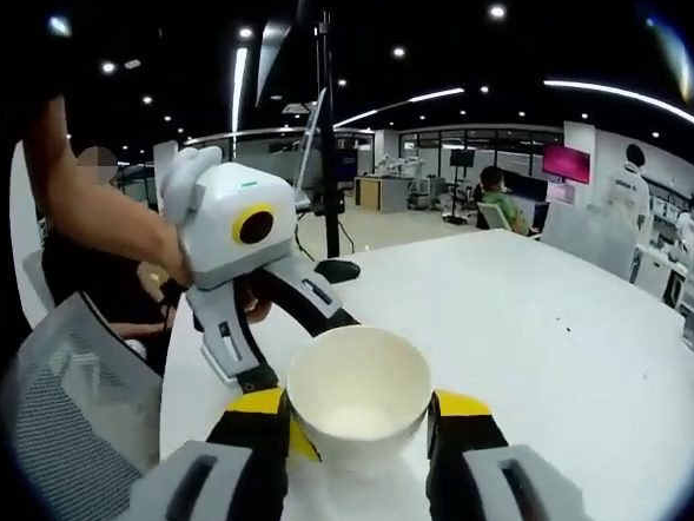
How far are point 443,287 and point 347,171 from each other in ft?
17.312

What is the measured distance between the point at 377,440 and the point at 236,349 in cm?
9.4

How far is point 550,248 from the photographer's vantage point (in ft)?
2.475

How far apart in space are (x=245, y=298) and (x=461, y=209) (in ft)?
16.390

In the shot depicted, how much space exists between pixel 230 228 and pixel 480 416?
0.148 m

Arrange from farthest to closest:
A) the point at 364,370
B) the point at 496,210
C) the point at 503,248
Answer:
the point at 496,210 → the point at 503,248 → the point at 364,370

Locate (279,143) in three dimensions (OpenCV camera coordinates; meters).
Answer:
(-1.606, -2.795, 5.296)

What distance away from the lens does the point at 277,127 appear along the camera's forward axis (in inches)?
209.59

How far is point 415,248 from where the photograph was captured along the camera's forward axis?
705mm

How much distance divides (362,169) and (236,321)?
563.7 centimetres

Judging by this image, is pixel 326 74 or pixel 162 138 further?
pixel 162 138

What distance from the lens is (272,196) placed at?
5.21 inches

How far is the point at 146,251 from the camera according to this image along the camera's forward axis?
178mm

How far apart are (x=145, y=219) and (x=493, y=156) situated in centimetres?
565.3

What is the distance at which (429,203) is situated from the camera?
481.4 centimetres

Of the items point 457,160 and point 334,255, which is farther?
point 457,160

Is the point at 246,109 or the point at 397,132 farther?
the point at 397,132

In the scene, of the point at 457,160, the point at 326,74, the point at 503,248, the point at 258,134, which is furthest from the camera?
the point at 258,134

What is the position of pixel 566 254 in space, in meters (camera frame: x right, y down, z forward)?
(0.859, -0.039, 0.695)

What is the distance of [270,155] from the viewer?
530.7cm

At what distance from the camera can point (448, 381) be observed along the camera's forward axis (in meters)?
0.249

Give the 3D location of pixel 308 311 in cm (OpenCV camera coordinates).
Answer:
(-2.9, 3.8, 18.0)

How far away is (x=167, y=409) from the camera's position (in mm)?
195
